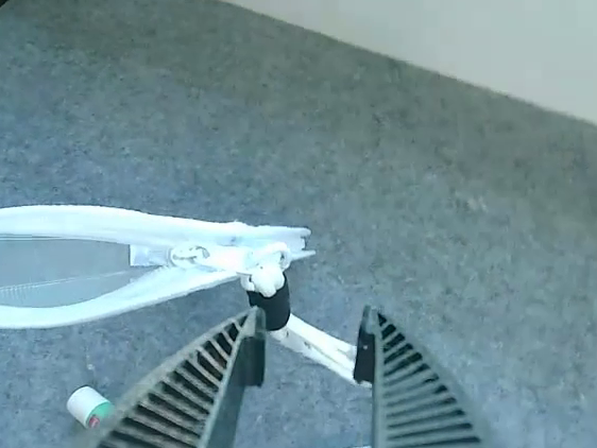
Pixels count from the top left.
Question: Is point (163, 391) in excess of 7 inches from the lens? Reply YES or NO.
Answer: NO

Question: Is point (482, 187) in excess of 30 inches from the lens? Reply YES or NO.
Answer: NO

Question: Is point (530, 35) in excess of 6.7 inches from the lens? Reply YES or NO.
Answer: YES

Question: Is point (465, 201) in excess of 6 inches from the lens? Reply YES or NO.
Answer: YES

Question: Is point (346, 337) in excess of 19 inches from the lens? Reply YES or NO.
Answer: NO

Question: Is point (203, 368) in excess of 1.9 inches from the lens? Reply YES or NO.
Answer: YES

